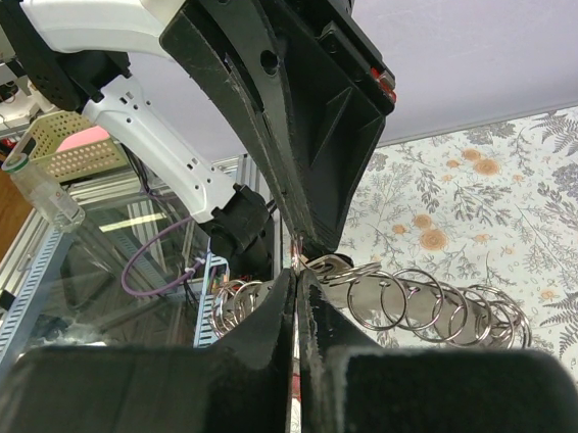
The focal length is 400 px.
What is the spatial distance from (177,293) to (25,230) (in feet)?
1.522

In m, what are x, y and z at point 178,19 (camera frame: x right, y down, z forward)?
(-0.047, -0.084, 0.173)

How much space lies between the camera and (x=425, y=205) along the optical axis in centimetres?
64.1

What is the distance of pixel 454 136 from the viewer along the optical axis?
0.736 m

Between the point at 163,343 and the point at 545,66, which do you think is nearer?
the point at 163,343

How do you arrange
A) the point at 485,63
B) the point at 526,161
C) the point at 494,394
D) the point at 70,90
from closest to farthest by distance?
1. the point at 494,394
2. the point at 70,90
3. the point at 526,161
4. the point at 485,63

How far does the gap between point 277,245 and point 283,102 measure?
51.0 centimetres

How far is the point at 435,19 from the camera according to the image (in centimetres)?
67.3

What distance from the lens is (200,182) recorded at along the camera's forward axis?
509 mm

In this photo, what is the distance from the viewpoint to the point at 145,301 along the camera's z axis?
66.1 cm

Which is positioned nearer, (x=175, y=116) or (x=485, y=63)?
(x=485, y=63)

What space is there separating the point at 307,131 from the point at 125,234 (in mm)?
707

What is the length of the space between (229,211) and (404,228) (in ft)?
0.905

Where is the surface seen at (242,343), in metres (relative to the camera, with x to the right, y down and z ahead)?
(-0.009, 0.026, 0.080)

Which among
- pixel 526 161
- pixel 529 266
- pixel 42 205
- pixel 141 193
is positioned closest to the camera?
pixel 529 266

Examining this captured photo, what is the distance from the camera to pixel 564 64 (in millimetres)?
729

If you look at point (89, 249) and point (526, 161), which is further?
point (89, 249)

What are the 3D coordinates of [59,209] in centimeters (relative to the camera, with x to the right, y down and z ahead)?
(-45.5, -1.3, 80.1)

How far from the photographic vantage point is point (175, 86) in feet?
2.490

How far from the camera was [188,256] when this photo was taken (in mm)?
705

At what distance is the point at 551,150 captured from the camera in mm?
653

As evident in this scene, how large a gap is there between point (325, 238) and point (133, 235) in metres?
0.701

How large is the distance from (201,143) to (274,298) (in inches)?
30.78
